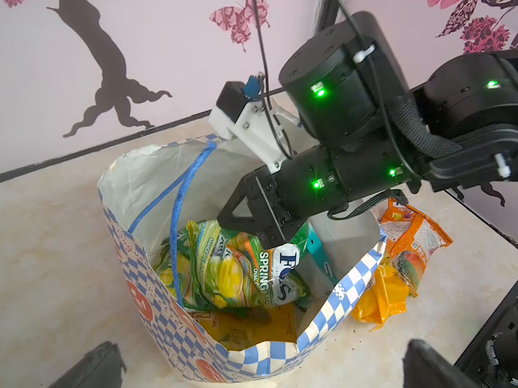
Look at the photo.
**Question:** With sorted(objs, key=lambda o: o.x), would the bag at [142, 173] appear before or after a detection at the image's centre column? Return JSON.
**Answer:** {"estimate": "before"}

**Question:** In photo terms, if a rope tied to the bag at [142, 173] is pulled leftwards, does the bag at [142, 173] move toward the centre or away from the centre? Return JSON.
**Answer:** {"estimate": "away from the centre"}

